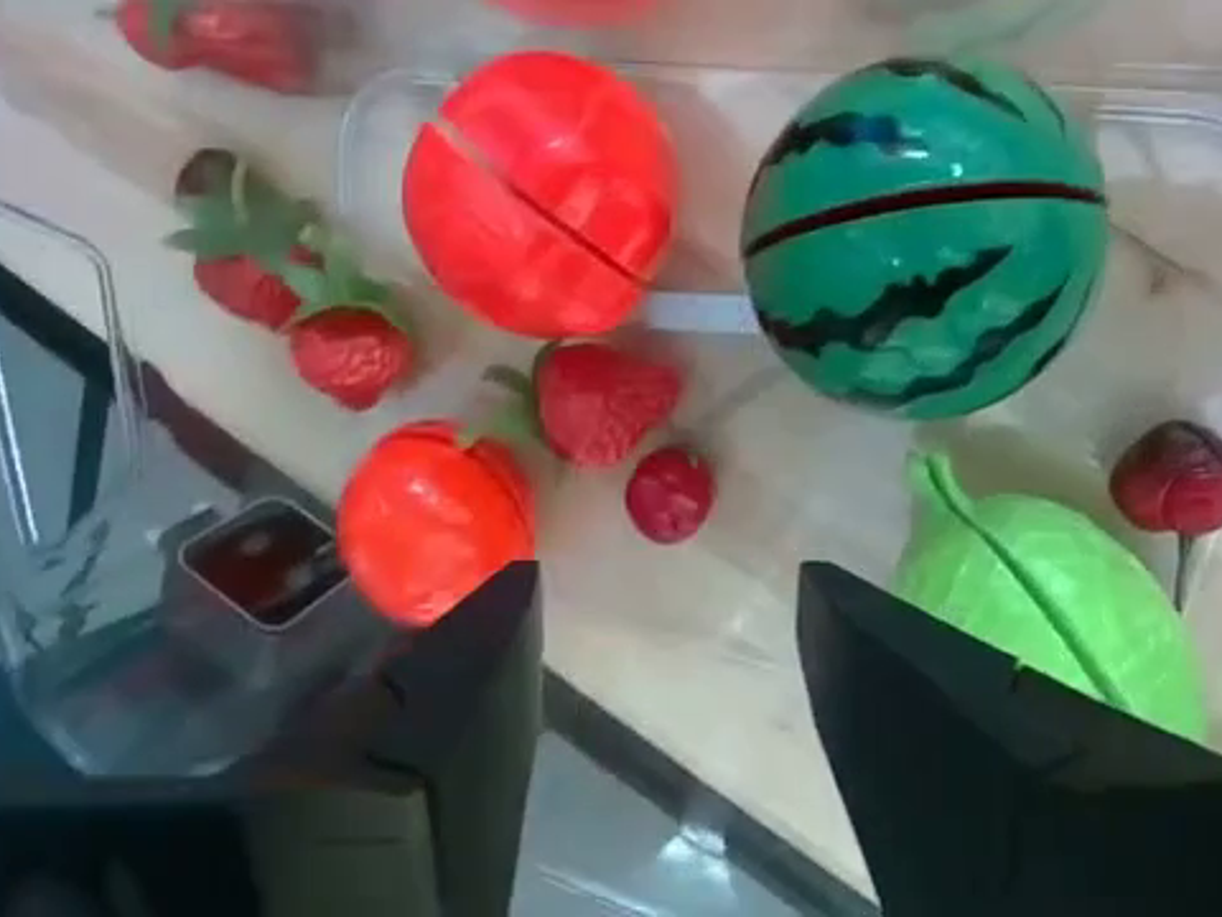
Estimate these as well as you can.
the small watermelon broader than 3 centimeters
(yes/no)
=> yes
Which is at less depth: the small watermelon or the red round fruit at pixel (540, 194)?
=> the small watermelon
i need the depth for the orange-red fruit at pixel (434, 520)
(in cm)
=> approximately 20.8 centimeters
